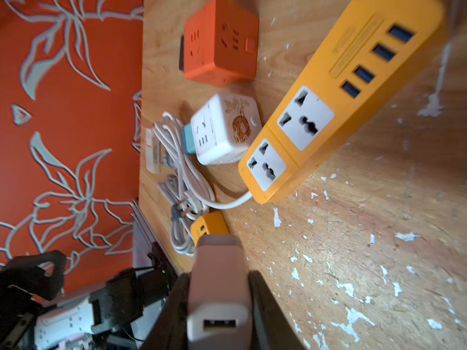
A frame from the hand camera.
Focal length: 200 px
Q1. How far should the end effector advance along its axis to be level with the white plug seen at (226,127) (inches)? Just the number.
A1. 4.7

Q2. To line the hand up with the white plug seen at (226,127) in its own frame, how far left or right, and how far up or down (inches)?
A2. right 0.2; up 1.6

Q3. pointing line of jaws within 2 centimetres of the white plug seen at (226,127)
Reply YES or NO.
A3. NO

